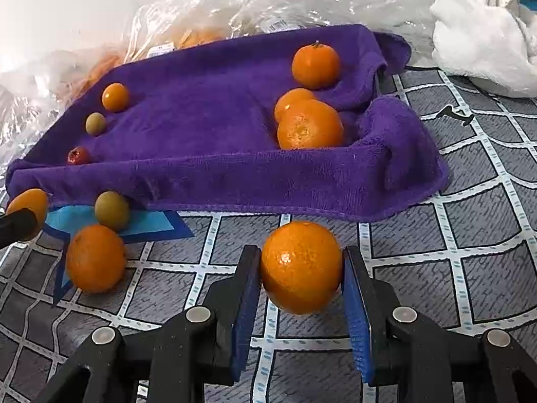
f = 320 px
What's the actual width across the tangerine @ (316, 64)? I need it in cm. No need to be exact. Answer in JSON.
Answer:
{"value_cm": 4}
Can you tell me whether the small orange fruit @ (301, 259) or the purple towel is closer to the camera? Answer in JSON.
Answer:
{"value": "small orange fruit"}
